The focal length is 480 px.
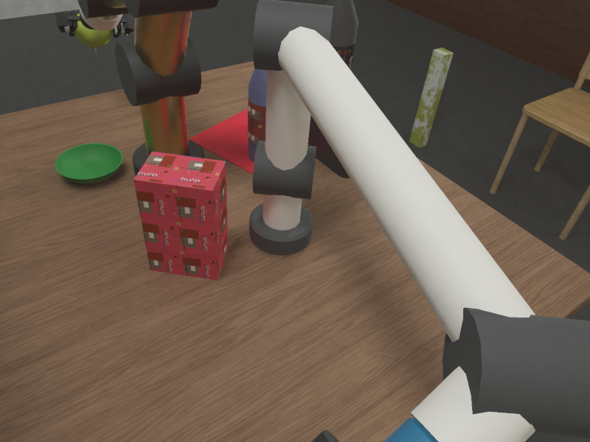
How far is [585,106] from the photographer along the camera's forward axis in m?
2.110

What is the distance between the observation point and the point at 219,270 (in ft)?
2.156

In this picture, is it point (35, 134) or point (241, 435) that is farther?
point (35, 134)

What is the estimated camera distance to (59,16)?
94.0cm

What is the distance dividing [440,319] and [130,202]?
573mm

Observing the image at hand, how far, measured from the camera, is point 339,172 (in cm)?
85.1

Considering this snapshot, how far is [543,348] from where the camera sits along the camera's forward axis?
276mm

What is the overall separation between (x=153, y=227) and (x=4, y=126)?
0.508 m

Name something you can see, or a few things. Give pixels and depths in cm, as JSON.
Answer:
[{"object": "bowl", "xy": [89, 163], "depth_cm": 82.8}, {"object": "box", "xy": [184, 214], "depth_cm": 58.2}]

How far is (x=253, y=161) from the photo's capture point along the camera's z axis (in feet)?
2.851

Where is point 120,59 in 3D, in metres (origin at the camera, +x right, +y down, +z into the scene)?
(-0.250, -0.232, 0.689)

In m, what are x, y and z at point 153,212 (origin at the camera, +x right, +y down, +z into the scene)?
(-0.173, -0.010, 0.587)

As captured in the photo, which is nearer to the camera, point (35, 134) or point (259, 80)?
point (259, 80)

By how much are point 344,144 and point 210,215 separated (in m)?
0.230

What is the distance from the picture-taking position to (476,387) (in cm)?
27.5

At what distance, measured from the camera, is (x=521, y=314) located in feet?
0.984

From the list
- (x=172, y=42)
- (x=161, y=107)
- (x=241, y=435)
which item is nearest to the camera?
(x=241, y=435)

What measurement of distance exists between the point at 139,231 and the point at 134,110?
0.369 m
